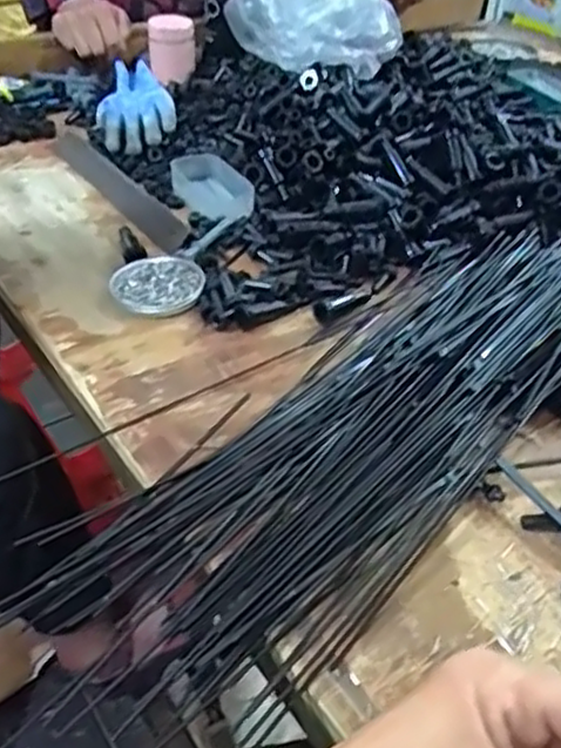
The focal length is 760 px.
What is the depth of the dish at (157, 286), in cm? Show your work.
Edge pixels: (108, 285), (205, 285)
Real size ≈ 9.6 cm
Size in pixels = 205 − 108 = 97 px
Depth = focal length × real size / size in pixels = 760 × 9.6 / 97 = 75.2 cm
